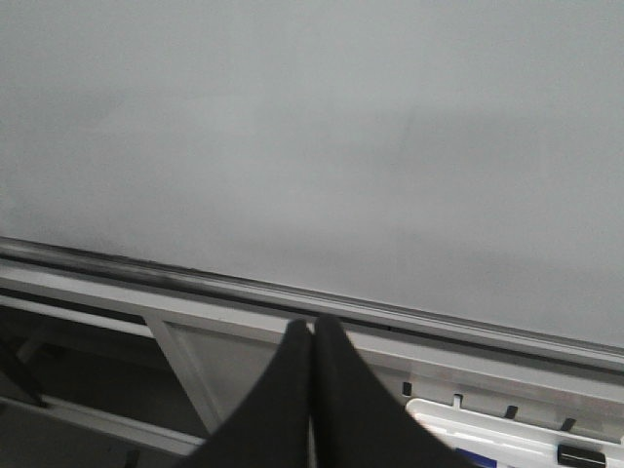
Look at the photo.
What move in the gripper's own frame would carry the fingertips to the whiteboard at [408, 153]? 0.048 m to the right, then 0.019 m up, then 0.140 m forward
